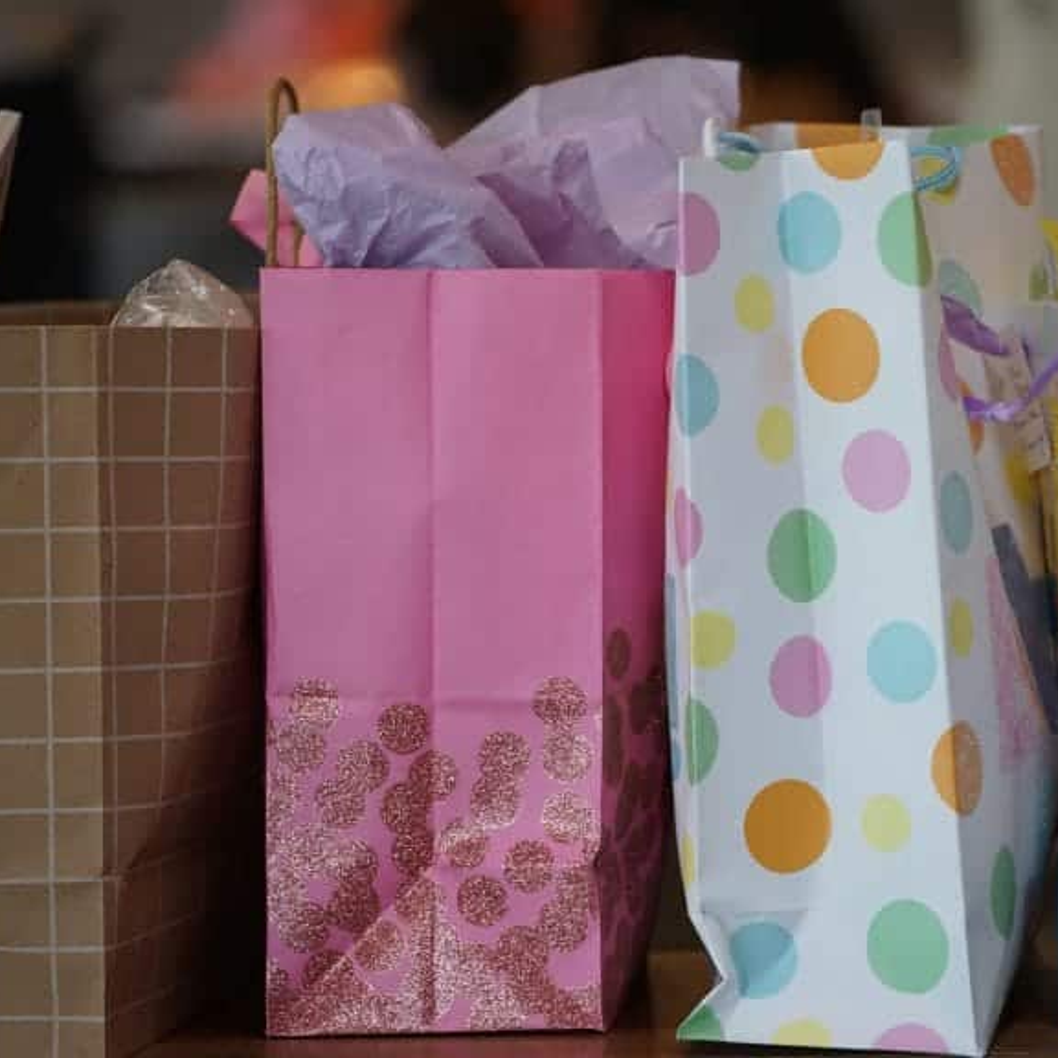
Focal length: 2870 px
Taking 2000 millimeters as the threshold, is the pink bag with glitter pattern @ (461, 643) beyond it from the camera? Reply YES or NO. NO.
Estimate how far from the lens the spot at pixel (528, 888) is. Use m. 0.967 meters.
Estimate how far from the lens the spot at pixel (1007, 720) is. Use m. 0.958 meters.
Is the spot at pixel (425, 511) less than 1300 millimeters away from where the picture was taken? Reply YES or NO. YES.
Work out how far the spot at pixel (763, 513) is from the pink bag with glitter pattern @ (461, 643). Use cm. 11.2 centimeters.
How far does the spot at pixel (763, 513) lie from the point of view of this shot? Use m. 0.942 meters.
